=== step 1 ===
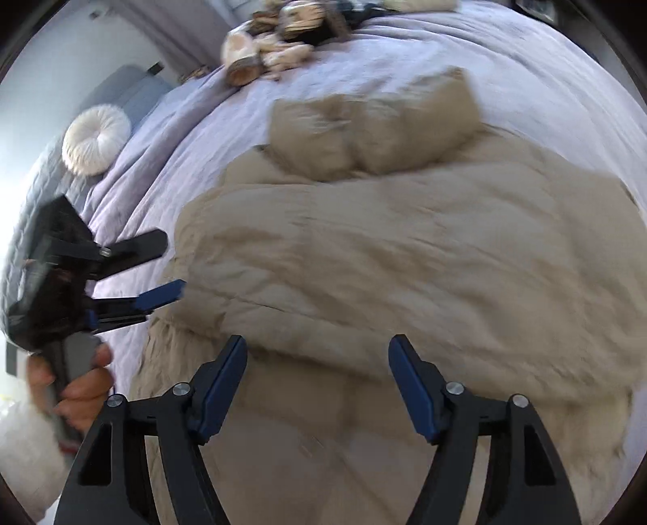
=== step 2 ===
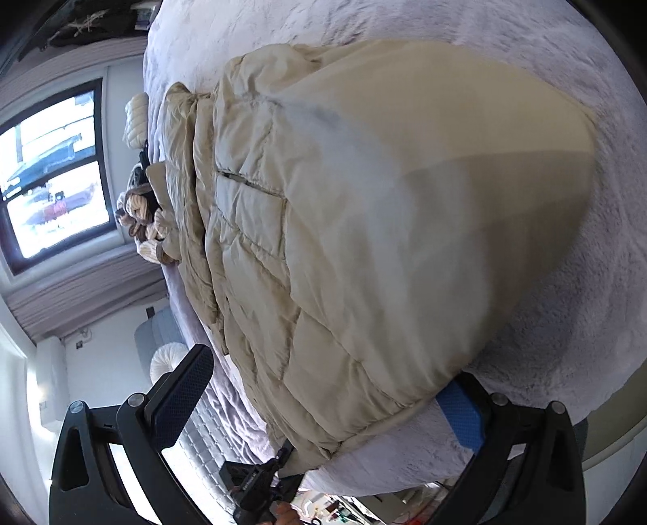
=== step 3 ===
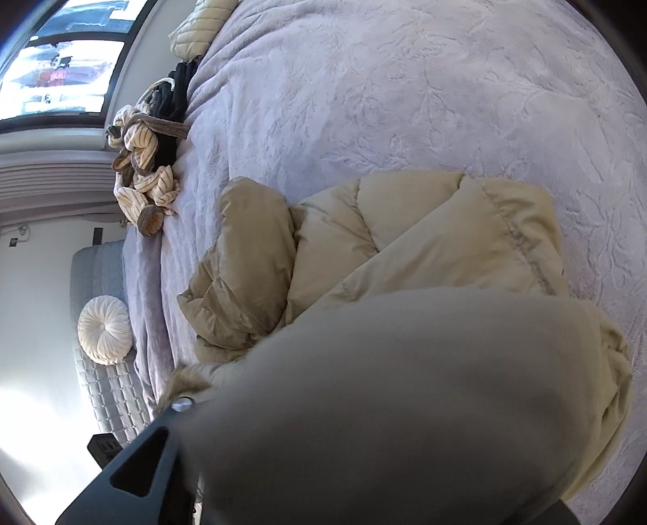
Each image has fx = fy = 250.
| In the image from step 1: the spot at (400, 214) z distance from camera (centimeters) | 20.2 |
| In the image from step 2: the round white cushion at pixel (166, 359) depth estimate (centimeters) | 125.5 |
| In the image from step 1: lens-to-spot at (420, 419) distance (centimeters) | 6.7 |
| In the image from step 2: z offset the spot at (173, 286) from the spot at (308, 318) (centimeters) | 81.2 |
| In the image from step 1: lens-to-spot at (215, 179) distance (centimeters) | 38.5 |
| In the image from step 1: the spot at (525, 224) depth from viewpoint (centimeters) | 14.2 |
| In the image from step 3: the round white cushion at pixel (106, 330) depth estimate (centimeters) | 88.5 |
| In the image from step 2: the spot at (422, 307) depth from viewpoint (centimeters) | 6.5 |
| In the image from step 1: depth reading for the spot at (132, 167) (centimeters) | 61.4 |
